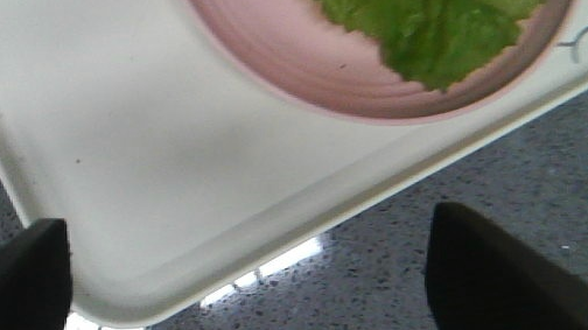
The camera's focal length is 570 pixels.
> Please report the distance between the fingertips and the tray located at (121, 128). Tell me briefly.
roughly 15.0 centimetres
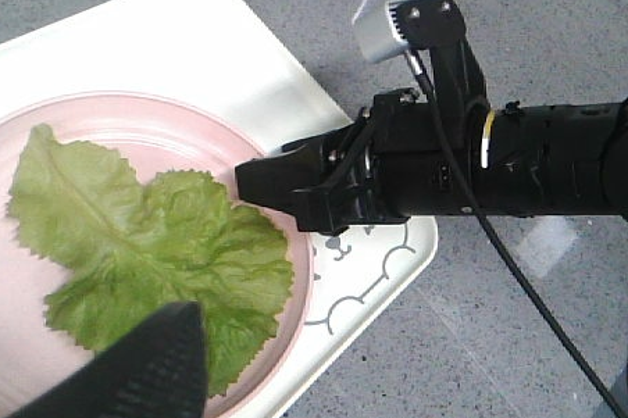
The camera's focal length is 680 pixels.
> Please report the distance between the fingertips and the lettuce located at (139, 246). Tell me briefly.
roughly 28.5 centimetres
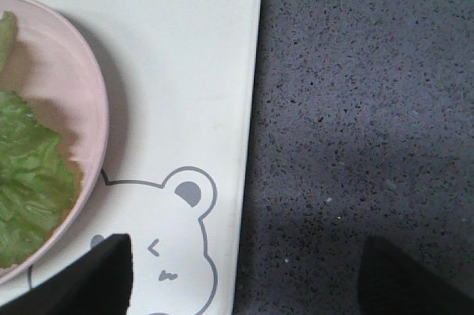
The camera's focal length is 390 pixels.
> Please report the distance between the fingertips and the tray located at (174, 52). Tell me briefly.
roughly 18.2 centimetres
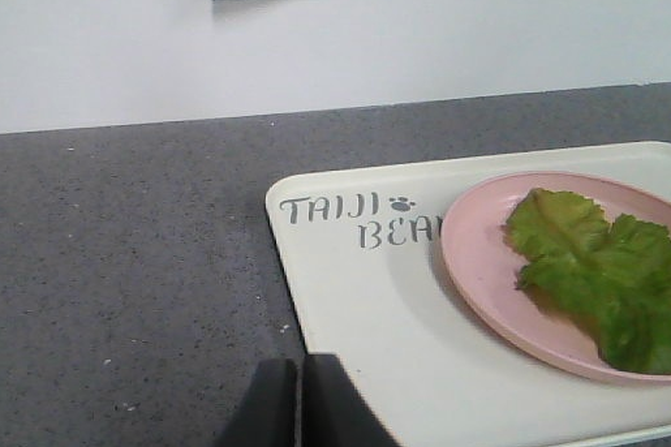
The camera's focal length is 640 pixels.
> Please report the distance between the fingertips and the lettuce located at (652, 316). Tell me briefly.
roughly 35.0 centimetres
